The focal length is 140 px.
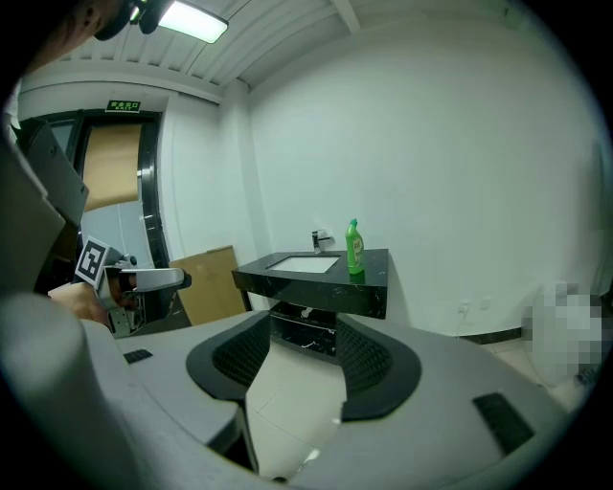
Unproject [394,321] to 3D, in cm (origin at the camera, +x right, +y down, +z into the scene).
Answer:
(68.2, 59.9, 93.3)

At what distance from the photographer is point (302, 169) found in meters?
1.050

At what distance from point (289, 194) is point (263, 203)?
309mm

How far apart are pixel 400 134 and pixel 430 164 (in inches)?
9.87

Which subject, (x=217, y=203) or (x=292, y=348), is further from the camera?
(x=217, y=203)

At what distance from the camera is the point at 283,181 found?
1.161 metres

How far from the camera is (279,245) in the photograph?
1335 millimetres

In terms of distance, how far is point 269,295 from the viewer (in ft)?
2.617

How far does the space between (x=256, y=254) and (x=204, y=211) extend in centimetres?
62.2

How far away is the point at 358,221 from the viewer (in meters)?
0.931

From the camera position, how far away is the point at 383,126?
691 mm

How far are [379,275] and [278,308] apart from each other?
3.347 feet

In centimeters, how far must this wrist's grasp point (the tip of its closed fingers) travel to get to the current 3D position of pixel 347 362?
5.1

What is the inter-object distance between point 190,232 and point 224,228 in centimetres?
33.8

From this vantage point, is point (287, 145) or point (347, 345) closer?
point (347, 345)

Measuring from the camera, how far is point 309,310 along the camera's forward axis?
107.9 cm

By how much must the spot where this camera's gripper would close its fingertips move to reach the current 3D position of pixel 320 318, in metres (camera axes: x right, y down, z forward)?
(0.122, 0.522, 0.929)

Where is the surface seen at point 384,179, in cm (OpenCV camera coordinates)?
(48.7, -39.4, 78.5)

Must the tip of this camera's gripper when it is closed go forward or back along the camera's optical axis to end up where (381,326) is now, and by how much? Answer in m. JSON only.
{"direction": "back", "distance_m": 0.034}

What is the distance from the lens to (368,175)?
0.828 m

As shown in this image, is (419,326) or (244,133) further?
(244,133)

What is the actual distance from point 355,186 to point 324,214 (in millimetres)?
301

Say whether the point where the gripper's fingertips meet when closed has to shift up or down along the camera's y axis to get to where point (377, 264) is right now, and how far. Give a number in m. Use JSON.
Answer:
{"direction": "down", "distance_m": 0.049}

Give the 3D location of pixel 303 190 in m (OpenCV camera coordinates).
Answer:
(-0.018, -0.408, 1.088)

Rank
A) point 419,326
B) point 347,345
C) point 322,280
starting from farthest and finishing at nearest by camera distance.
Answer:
point 419,326 → point 322,280 → point 347,345

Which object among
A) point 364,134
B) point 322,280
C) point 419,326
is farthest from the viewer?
point 419,326

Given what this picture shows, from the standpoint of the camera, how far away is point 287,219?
1.222 meters
